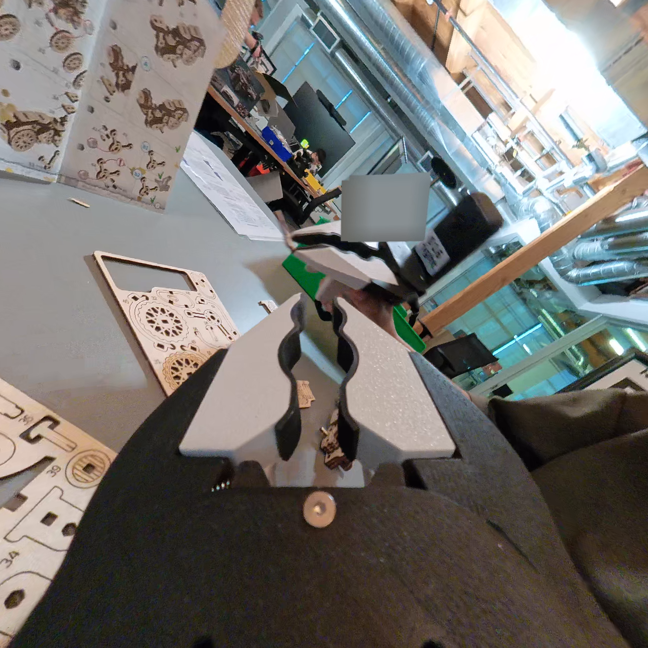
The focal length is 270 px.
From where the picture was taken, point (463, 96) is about 3790 millimeters away.
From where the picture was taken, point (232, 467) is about 62 millimeters away.
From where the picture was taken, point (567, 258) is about 3264 millimeters away.
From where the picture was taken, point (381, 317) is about 281 millimeters away.
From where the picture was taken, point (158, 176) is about 244 millimeters away.
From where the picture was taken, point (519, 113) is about 3299 millimeters away.
